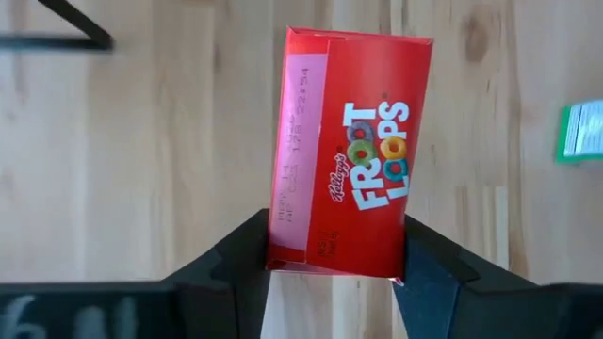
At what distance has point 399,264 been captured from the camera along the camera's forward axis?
8.5 cm

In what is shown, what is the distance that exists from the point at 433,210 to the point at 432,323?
0.17 metres

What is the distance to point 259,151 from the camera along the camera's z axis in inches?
8.86

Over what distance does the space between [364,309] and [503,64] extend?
0.21 metres

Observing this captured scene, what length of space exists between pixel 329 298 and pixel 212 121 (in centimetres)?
15.7

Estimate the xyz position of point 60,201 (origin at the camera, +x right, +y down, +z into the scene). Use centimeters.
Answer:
(-17.7, 2.1, 22.0)

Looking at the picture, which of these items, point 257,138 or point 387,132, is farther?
point 257,138

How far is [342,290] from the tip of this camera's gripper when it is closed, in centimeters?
13.6

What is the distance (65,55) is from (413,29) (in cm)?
25.9

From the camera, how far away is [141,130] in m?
0.22

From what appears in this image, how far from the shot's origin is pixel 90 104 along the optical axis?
0.22 meters

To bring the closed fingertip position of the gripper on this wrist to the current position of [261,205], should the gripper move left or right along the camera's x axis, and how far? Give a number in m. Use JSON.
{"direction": "left", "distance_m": 0.041}

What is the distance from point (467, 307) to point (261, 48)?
0.704 feet

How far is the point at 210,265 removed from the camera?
6.5 centimetres

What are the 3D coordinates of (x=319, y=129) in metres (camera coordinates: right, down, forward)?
(0.004, -0.011, 0.081)

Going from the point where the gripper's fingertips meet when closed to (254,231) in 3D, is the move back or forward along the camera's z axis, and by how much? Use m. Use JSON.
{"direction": "back", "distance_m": 0.025}

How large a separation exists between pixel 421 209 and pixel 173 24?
23.1 centimetres

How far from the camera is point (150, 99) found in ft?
0.73

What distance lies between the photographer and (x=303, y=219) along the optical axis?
0.273ft

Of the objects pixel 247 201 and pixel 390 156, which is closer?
pixel 390 156

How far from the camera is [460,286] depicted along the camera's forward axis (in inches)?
2.38

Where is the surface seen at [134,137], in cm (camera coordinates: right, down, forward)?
(-12.4, -2.6, 22.2)

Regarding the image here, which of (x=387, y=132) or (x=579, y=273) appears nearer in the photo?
(x=387, y=132)

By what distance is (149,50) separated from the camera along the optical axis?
224mm

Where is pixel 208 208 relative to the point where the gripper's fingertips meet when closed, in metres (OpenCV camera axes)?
(-0.080, 0.008, 0.114)
